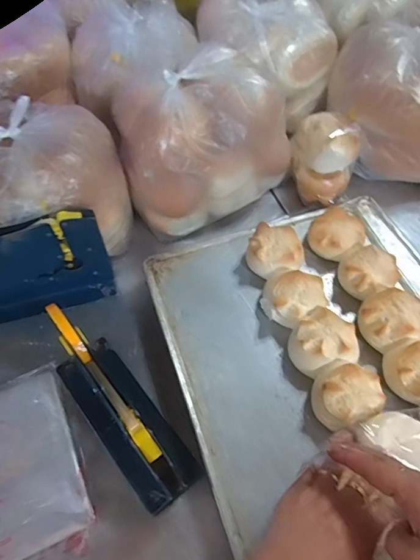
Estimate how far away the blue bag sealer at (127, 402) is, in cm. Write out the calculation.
Opposite edges: (49, 305), (179, 496)
Actual size ≈ 24.9 cm
Size in the image = √((179 − 49)² + (496 − 305)²) = 231 px
Focal length ≈ 430 px
Depth = focal length × actual size / size in the image = 430 × 24.9 / 231 = 46.4 cm
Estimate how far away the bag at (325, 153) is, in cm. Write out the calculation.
Opposite edges: (325, 112), (325, 205)
Actual size ≈ 14.3 cm
Size in the image = 205 − 112 = 93 px
Depth = focal length × actual size / size in the image = 430 × 14.3 / 93 = 66.1 cm
